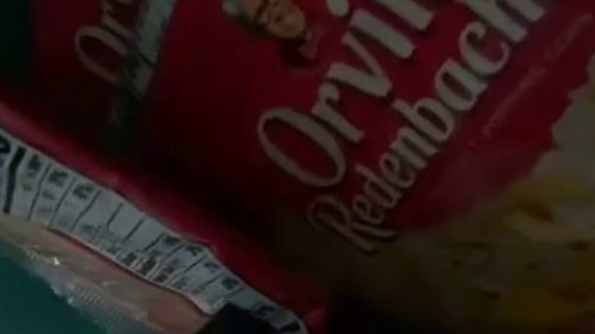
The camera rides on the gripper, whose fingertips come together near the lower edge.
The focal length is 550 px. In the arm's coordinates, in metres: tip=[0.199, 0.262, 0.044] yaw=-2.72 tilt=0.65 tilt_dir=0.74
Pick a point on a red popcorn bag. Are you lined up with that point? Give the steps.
Red popcorn bag: pixel (384, 99)
Where the gripper would land if lowered vertically: (300, 319)
Offset right in the image ≈ 0.014 m
Offset up in the image ≈ 0.049 m
Image right, in the arm's axes = (cos(yaw), sin(yaw)) = (cos(-2.72), sin(-2.72)) = (-0.912, -0.409)
Image up, in the arm's axes = (-sin(yaw), cos(yaw)) = (0.409, -0.912)
Move = offset right × image right + offset up × image up = 0.014 × (-0.912, -0.409) + 0.049 × (0.409, -0.912) = (0.007, -0.050) m
Goal = tip + move = (0.199, 0.262) + (0.007, -0.050) = (0.206, 0.212) m
Length of the move = √(0.007² + (-0.050)²) = 0.050 m
Lined up (within 0.02 m)? 0.050 ≥ 0.02, so no
